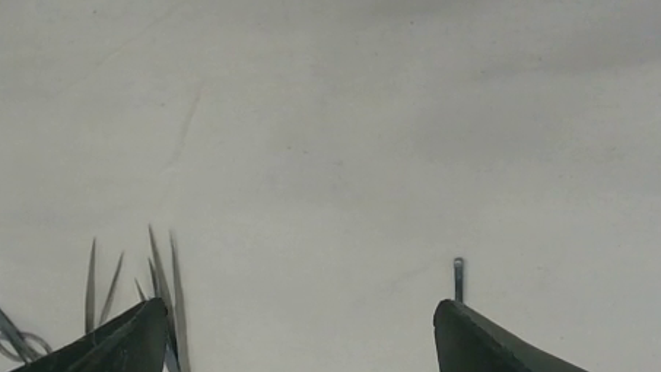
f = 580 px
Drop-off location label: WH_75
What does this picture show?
A pale, lightly marked surface with several thin, pointed metal tools at the lower left and a slim rod-like metal tool at the lower right, partly hidden by dark gripper fingers.

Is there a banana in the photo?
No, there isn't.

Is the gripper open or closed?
It is open.

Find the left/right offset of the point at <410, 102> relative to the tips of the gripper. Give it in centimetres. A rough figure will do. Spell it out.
Four centimetres right.

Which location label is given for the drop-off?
The drop-off location label is WH_75.

